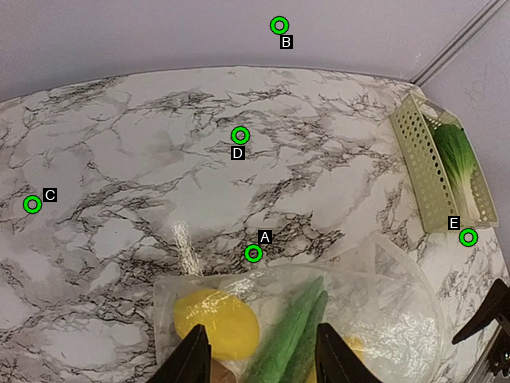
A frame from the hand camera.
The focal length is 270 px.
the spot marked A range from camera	31 cm.
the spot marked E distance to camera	49 cm.
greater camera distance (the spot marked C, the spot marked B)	The spot marked B.
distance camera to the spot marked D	37 cm.
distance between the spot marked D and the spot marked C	29 cm.
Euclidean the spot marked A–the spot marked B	37 cm.
